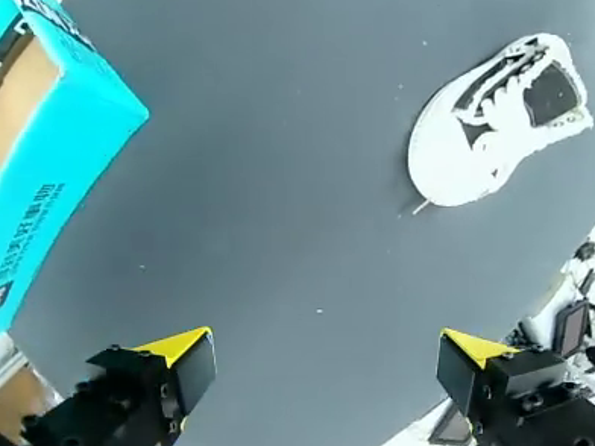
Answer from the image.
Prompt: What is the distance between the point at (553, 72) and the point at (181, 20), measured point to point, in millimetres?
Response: ~354 mm

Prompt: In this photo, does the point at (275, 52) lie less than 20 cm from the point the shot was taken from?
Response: No

